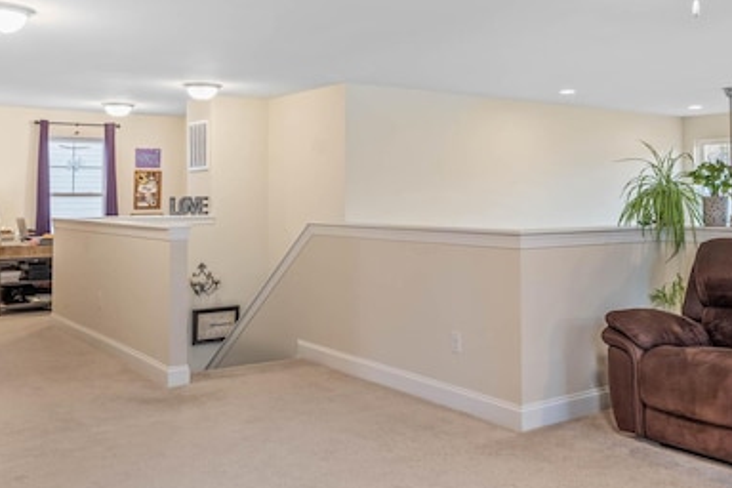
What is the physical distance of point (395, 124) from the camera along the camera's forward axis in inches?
266

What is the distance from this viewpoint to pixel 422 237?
484 centimetres

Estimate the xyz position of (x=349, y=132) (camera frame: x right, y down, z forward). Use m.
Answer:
(-0.13, -0.96, 6.48)

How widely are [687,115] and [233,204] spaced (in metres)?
5.79

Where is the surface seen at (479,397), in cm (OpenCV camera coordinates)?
(67, 90, 432)

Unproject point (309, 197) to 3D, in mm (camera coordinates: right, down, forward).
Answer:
(-510, -431, 6985)

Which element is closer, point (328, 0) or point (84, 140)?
point (328, 0)

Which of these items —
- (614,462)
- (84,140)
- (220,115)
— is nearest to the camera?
(614,462)

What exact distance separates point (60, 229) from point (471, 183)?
409 cm

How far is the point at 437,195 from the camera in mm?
7021

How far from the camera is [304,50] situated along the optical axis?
521cm

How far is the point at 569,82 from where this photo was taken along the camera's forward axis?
21.7 ft

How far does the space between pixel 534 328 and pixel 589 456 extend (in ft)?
2.57

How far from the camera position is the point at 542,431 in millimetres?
3990

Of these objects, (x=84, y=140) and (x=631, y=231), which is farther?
(x=84, y=140)

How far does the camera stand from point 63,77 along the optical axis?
22.1 ft

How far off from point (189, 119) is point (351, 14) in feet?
12.8

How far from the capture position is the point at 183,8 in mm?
4211

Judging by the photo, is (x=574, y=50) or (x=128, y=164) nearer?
(x=574, y=50)

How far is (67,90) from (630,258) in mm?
5698

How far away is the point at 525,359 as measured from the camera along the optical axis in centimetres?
406

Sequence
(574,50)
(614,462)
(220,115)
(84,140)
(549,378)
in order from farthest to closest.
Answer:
(84,140) → (220,115) → (574,50) → (549,378) → (614,462)

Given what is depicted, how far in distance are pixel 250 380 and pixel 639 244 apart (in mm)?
2793
